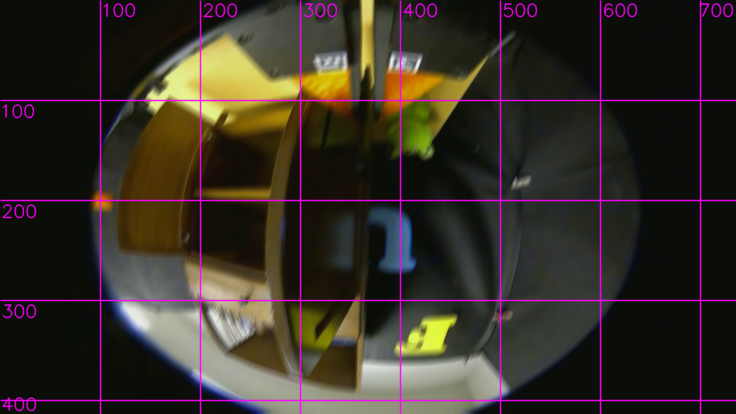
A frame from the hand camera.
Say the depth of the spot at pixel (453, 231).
Approx. 73.0cm
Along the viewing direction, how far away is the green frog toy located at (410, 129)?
Approx. 47.5cm
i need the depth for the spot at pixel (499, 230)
Approx. 67.1cm
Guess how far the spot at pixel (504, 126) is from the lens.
Approx. 66.4cm
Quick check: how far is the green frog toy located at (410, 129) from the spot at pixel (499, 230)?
Approx. 63.7cm
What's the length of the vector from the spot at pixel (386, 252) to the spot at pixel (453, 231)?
Approx. 31.1cm
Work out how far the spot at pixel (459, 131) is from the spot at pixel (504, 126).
Approx. 25.8cm
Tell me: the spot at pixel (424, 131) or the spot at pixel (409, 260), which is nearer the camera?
The spot at pixel (424, 131)
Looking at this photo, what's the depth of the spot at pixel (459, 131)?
Approx. 80.5cm
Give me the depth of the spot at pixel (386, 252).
Approx. 74.7cm
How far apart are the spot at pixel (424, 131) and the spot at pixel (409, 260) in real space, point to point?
Approx. 56.9cm
